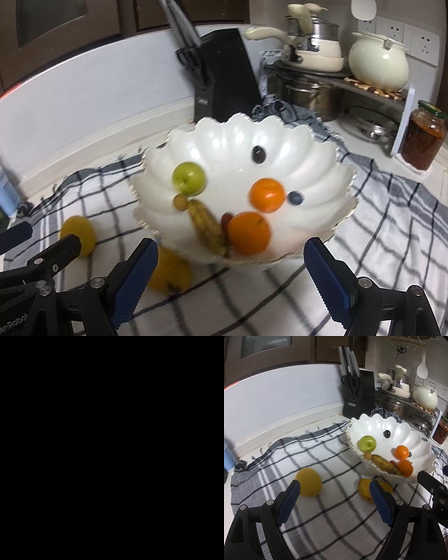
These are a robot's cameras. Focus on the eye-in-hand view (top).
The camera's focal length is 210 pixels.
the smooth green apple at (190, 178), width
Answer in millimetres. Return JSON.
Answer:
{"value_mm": 47}
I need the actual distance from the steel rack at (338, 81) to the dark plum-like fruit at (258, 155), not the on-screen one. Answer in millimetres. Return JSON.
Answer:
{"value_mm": 279}
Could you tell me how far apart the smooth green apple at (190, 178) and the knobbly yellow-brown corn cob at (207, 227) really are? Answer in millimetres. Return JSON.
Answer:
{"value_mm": 85}
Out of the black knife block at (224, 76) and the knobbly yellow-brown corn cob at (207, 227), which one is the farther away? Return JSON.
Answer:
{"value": "black knife block"}
